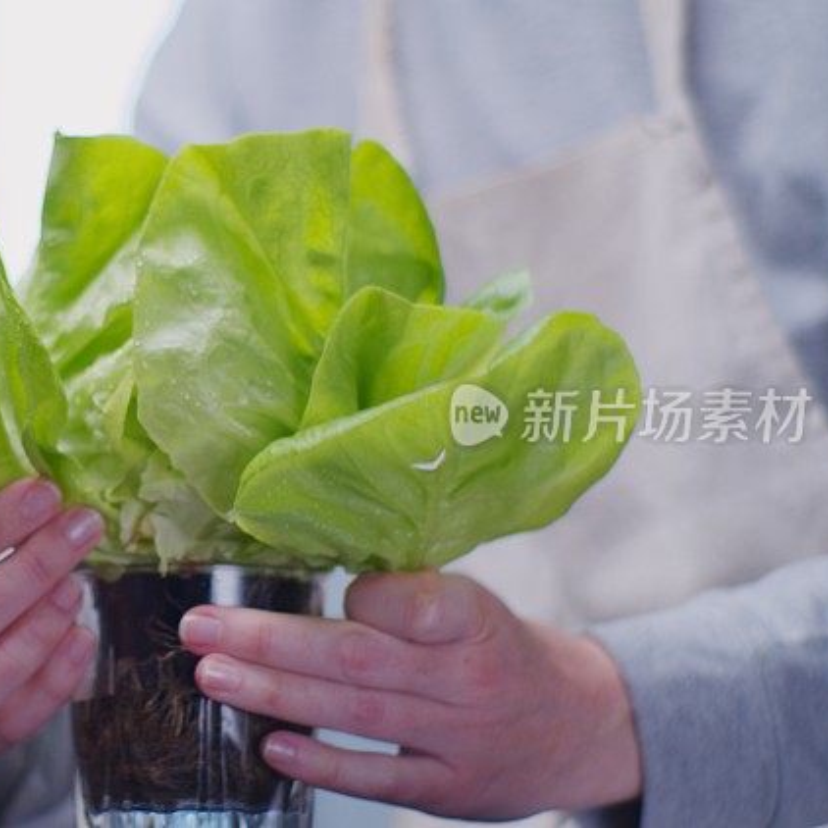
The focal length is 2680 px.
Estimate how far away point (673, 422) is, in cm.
122.7
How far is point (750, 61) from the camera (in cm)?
124.8
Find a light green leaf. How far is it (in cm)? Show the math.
Pixel: (432, 473)
Edge pixels: (256, 536), (636, 383)
Apparent size = √((636 − 256)² + (536 − 383)²) = 410 px
Physical size ≈ 12.7 cm
Depth = focal length × physical size / apparent size = 2680 × 12.7 / 410 = 83.0 cm
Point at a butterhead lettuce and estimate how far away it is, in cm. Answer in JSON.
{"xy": [212, 354], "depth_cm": 84.0}
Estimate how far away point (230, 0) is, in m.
1.433
